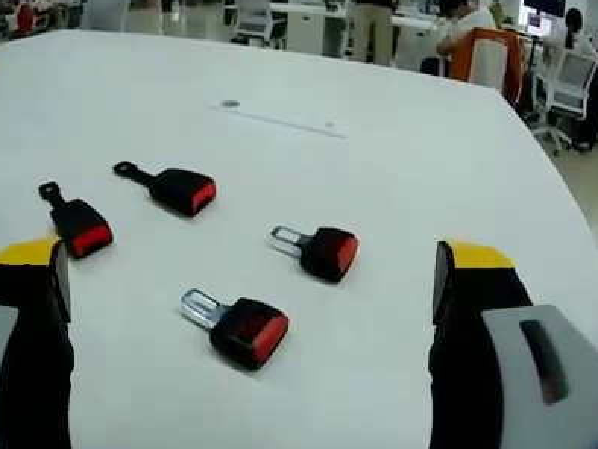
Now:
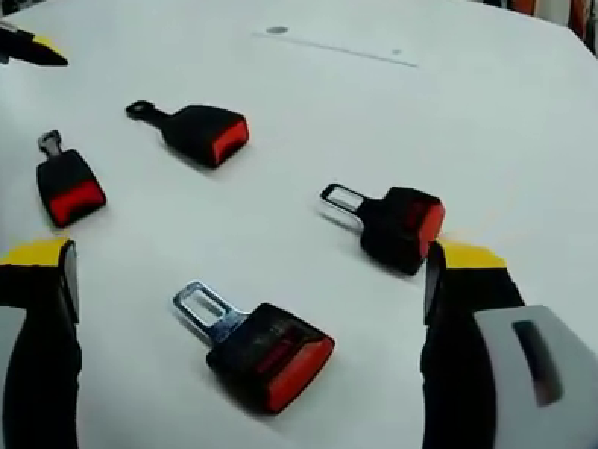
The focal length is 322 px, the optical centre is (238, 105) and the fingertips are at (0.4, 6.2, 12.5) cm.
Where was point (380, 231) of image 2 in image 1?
[312, 255]
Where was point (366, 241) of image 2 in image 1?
[303, 262]
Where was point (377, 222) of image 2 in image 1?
[309, 249]
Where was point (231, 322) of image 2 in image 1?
[220, 312]
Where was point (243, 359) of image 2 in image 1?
[233, 331]
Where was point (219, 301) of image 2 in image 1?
[211, 299]
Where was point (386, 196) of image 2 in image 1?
[316, 233]
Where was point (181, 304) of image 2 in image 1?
[186, 302]
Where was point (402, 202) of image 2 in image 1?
[326, 237]
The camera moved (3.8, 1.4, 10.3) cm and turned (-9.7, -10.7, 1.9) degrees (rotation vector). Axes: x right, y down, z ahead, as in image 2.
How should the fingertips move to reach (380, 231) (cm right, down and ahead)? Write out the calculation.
Same point in image 1: (312, 255)
Lens distortion: too large to triangulate
Depth by eye ~ 17.5 cm
Right of the camera ~ 8.8 cm
Down from the camera ~ 7.8 cm
Offset = (right, down, depth) - fingertips = (8.8, 7.8, 17.5) - (0.4, 6.2, 12.5) = (8.4, 1.6, 5.0) cm
Is that point where the fingertips would close? no
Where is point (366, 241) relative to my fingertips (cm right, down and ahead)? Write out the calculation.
Same point in image 1: (303, 262)
Lens distortion: too large to triangulate
Depth by eye ~ 18.2 cm
Right of the camera ~ 8.3 cm
Down from the camera ~ 8.8 cm
Offset = (right, down, depth) - fingertips = (8.3, 8.8, 18.2) - (0.4, 6.2, 12.5) = (7.9, 2.6, 5.7) cm
Is that point where the fingertips would close? no
